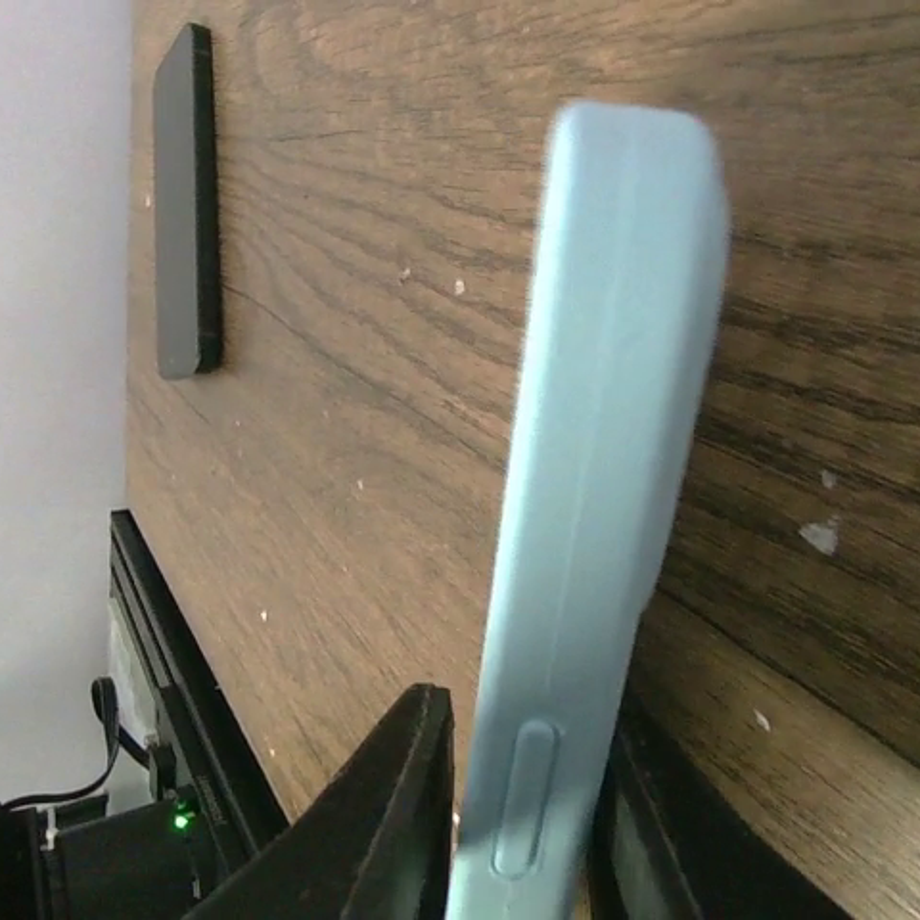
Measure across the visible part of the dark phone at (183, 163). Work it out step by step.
Real size ≈ 14.6 cm
Edges: (180, 35), (190, 374)
Size in pixels = √((190 − 180)² + (374 − 35)²) = 339 px
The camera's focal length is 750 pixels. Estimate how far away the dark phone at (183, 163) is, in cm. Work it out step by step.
Distance from the camera = focal length × real size / size in pixels = 750 × 14.6 / 339 = 32.3 cm
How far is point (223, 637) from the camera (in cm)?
34.5
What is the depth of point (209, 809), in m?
0.337
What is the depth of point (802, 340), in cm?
10.3
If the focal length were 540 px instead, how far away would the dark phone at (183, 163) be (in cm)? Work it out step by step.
Distance from the camera = focal length × real size / size in pixels = 540 × 14.6 / 339 = 23.3 cm
